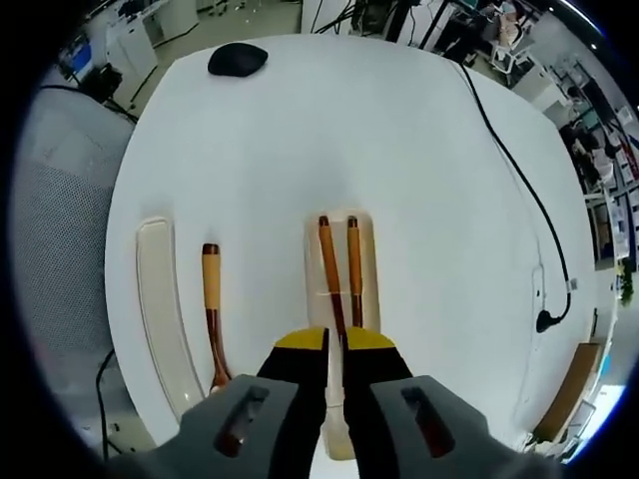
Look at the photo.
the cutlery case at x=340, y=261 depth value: 16.7cm
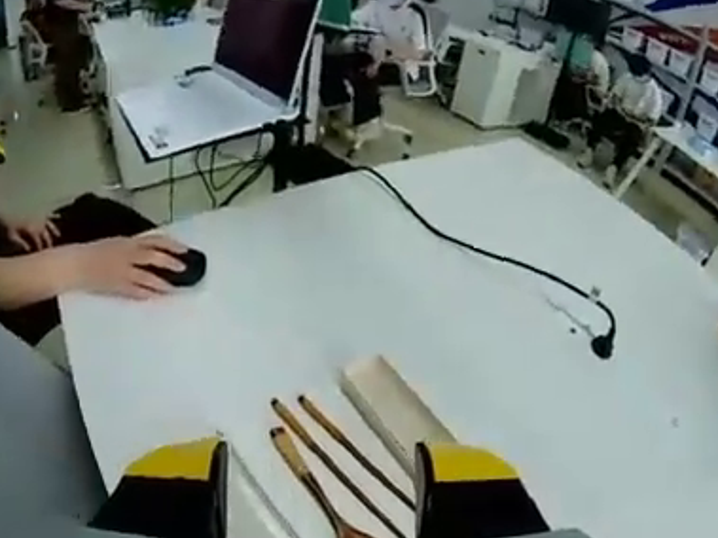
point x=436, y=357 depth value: 46.3cm
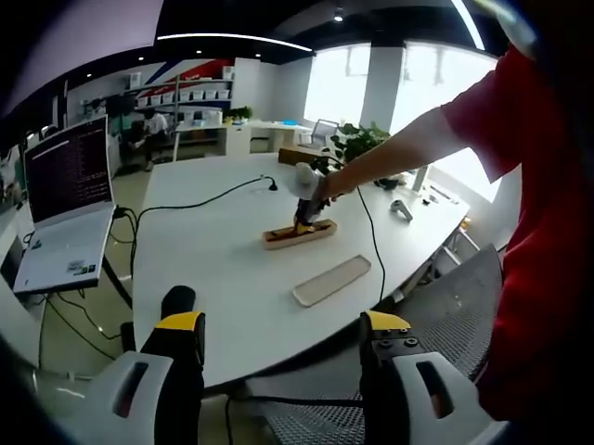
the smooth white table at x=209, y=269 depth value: 42.1cm
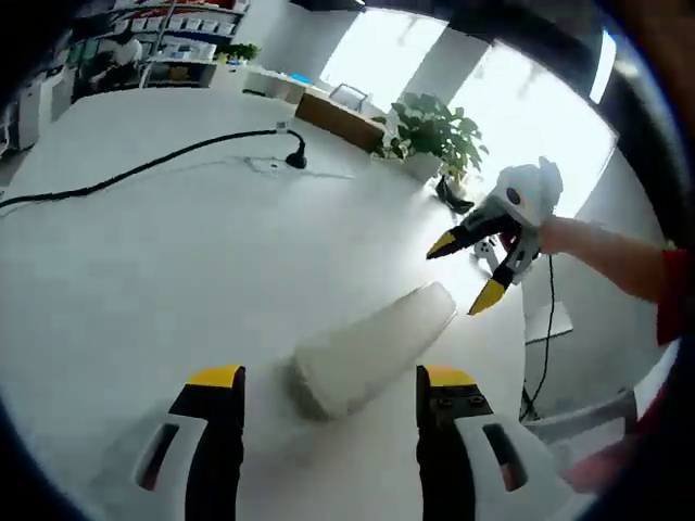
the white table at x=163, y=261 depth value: 15.0cm
